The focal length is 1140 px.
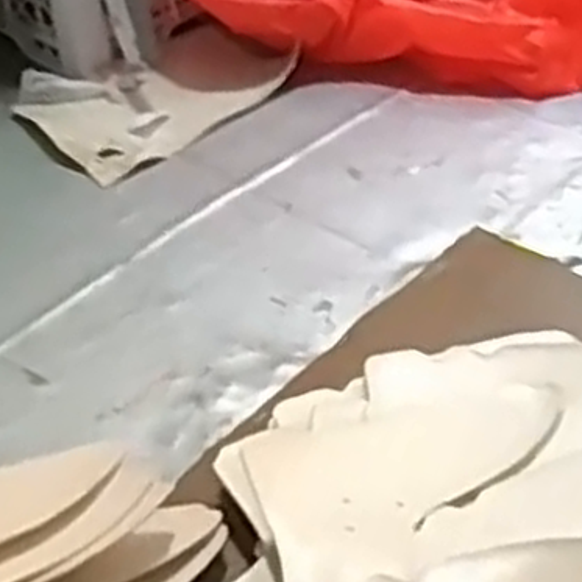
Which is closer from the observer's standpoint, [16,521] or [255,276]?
[16,521]

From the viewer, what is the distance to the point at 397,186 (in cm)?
73.5

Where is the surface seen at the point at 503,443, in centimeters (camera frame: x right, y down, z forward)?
(9.1, 6.6, 49.0)

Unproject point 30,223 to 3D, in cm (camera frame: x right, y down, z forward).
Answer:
(-16.4, -4.3, 74.0)

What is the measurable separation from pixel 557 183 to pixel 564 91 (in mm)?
124

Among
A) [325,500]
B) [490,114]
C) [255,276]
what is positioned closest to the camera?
[325,500]

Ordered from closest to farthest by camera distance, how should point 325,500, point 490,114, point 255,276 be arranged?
point 325,500 → point 255,276 → point 490,114

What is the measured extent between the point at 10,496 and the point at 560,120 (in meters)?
0.46

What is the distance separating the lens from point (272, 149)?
2.579ft

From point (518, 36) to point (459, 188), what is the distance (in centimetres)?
14.3

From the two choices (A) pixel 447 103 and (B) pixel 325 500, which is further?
(A) pixel 447 103

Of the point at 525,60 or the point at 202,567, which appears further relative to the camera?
the point at 525,60

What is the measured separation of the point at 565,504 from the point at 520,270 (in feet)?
0.73

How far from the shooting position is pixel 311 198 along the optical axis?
2.414 feet

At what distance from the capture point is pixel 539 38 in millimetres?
790

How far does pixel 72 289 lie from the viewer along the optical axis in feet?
2.29

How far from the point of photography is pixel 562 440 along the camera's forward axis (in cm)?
48.8

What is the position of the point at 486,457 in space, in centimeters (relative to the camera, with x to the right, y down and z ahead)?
(8.3, 7.1, 48.4)

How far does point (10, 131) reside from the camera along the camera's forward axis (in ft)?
2.71

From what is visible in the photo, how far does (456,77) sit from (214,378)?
0.33m

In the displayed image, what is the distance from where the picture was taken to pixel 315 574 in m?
0.43

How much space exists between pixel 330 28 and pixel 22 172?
24.2cm

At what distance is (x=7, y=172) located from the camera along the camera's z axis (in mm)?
785
